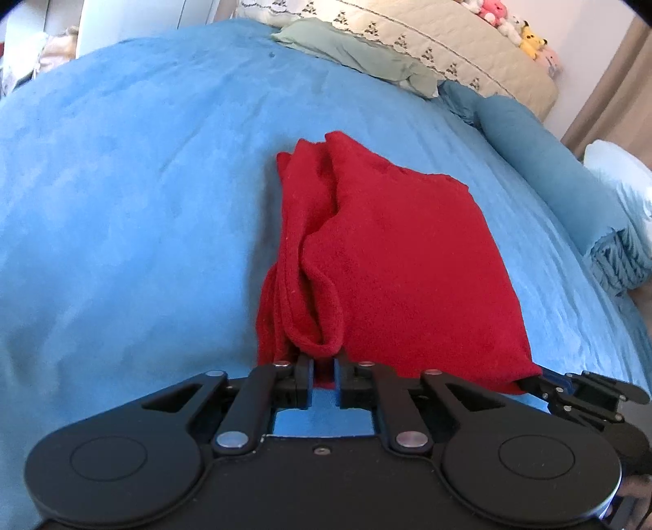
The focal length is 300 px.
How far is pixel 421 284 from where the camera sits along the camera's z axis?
19.0 centimetres

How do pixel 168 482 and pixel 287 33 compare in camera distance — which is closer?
pixel 168 482

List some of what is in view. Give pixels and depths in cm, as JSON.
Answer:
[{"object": "blue bolster", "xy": [542, 162], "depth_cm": 71.4}, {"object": "red cloth", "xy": [390, 253], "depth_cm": 19.8}, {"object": "blue bed cover", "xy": [122, 203], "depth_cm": 17.9}, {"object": "green pillow", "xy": [359, 53], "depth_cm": 92.9}]

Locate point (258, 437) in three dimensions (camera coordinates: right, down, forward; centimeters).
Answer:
(-1.5, 3.6, 6.2)

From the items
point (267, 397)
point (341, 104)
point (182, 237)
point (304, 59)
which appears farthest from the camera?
point (304, 59)

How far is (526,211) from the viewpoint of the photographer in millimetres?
570

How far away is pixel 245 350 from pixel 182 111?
0.295 m

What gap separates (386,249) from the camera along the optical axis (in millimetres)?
198

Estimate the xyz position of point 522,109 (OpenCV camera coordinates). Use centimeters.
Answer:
(80.6, -68.7, 89.6)

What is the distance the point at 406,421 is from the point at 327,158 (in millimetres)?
252

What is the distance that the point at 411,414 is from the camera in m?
0.071

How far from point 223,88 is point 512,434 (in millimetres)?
493

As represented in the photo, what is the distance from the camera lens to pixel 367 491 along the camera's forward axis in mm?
46

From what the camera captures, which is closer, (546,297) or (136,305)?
(136,305)

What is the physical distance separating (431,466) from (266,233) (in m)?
0.190

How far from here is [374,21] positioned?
1096 millimetres

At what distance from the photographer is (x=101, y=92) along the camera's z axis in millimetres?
259

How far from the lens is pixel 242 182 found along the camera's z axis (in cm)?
24.5
